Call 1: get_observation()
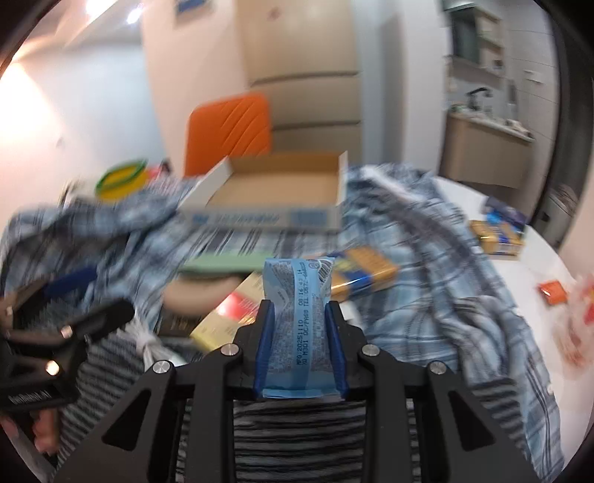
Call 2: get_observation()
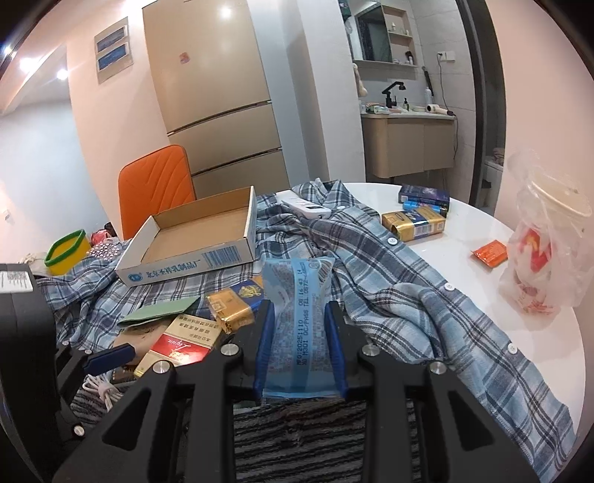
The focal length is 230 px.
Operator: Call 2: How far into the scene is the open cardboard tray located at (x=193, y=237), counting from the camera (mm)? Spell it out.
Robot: Three hundred eighty-nine millimetres.
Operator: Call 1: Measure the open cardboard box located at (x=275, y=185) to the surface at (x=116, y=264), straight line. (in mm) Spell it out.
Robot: Three hundred four millimetres.
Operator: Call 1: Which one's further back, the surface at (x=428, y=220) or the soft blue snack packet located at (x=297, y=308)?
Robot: The surface at (x=428, y=220).
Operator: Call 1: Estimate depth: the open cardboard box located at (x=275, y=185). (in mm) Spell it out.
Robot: Three hundred ninety-seven millimetres.
